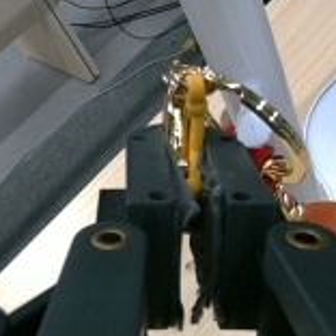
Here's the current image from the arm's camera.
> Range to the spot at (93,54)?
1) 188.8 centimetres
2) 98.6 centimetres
1
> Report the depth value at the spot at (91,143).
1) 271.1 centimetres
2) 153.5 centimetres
2
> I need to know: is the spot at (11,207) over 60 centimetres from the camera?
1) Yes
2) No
1
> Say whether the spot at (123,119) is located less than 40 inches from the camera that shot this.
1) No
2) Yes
1
